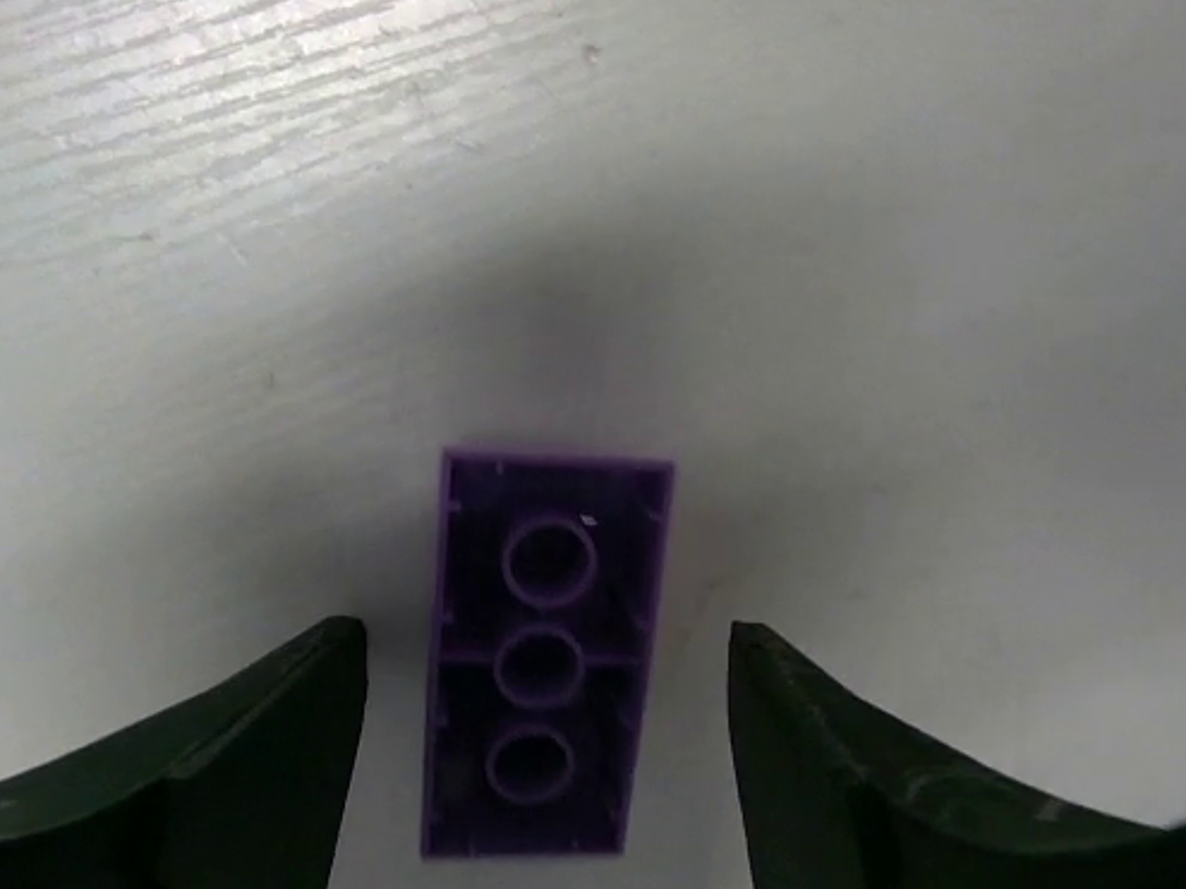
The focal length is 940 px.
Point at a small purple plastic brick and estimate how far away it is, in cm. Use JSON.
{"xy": [549, 537], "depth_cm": 13.0}
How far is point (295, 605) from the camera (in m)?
0.15
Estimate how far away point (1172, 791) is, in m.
0.19
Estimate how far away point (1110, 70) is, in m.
0.14
